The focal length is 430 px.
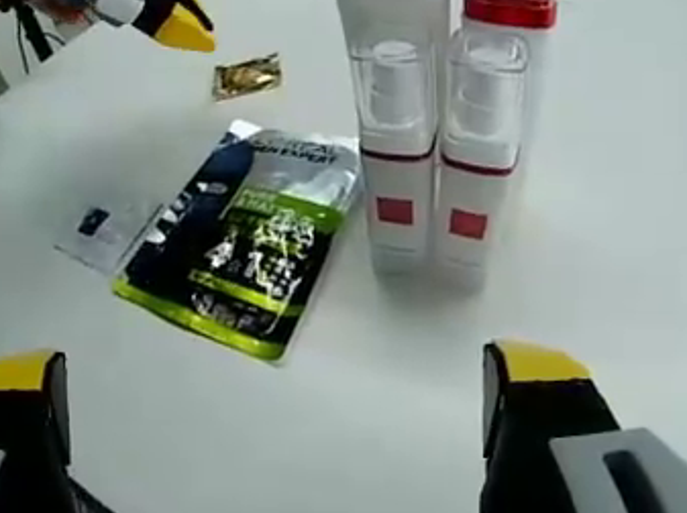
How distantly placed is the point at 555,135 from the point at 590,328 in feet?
0.47

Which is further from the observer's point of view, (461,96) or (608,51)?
(608,51)

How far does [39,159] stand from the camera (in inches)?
12.87

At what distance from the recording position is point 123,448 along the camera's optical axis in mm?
175

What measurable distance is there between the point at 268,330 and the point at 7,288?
19.9cm

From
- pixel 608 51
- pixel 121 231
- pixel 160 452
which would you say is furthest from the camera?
pixel 608 51

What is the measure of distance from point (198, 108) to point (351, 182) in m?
0.17

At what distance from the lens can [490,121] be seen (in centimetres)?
13.2

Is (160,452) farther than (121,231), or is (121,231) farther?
(121,231)

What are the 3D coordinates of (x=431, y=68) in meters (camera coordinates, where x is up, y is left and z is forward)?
(0.062, -0.032, 0.135)

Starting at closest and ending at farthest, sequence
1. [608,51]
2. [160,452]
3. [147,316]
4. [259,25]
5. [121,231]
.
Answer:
1. [160,452]
2. [147,316]
3. [121,231]
4. [608,51]
5. [259,25]

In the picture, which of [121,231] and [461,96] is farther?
[121,231]

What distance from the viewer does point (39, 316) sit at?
223mm

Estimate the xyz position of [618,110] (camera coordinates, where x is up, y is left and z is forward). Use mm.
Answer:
(98, -221, 275)

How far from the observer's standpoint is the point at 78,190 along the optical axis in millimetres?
292

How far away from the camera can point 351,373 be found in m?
0.19

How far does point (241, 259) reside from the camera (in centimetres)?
23.4

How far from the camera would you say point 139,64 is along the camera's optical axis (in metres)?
0.42

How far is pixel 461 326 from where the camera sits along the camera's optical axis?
0.20 metres

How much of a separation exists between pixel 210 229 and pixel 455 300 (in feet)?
0.48

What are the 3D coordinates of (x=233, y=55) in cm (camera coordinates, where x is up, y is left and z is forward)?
(20.3, 11.0, 39.3)

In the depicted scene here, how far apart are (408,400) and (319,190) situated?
136 mm

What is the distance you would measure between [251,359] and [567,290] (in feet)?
0.53
